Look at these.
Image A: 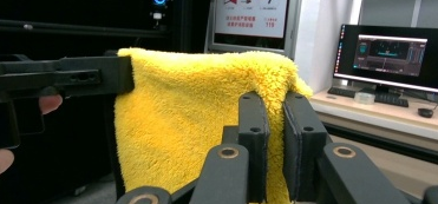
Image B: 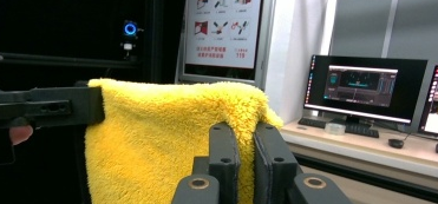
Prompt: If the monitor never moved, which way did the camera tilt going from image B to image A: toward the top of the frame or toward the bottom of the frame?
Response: Toward the bottom of the frame

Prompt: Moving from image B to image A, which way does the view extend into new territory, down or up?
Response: Down

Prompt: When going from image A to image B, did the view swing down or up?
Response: Up

